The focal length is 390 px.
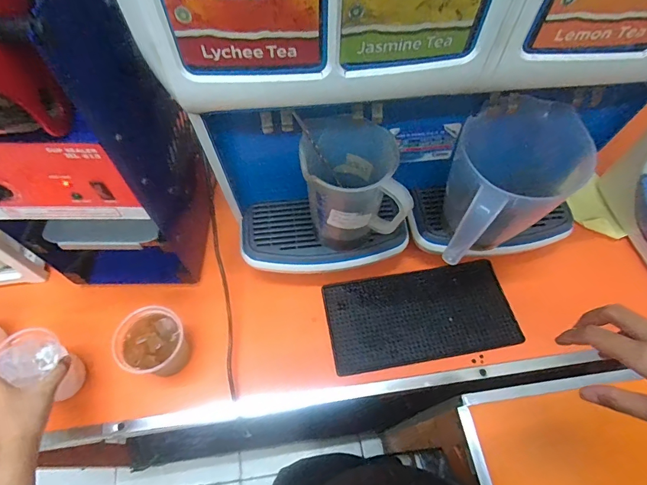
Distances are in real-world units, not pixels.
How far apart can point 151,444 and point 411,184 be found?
1.11 m

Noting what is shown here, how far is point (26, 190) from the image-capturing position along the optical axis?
42.2 centimetres

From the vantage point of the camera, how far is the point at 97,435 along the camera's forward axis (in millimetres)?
534

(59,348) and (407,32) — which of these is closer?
(407,32)

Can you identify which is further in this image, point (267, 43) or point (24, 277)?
point (24, 277)

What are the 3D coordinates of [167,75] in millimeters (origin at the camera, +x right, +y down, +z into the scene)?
(-123, -132, 304)

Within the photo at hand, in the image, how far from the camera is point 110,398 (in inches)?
22.48

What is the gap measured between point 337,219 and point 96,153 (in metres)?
0.27

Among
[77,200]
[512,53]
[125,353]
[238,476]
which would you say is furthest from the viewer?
[238,476]

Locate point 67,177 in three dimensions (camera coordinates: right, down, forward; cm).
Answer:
(-26.6, -6.8, 40.0)

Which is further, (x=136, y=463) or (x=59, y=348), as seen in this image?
(x=136, y=463)

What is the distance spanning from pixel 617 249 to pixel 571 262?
0.302 ft

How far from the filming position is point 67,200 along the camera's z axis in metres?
0.43

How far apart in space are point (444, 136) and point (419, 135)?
0.03 meters

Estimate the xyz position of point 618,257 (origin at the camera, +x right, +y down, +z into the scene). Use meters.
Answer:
(0.533, 0.027, 0.695)

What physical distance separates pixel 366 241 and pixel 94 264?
422 millimetres

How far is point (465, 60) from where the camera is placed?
1.063ft

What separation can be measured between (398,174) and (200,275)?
360mm

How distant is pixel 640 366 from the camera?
28.4cm

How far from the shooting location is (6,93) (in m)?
0.29

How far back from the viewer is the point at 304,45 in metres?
0.29

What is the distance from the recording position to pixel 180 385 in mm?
601

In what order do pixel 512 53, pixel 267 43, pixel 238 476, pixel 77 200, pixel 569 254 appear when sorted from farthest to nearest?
pixel 238 476, pixel 569 254, pixel 77 200, pixel 512 53, pixel 267 43
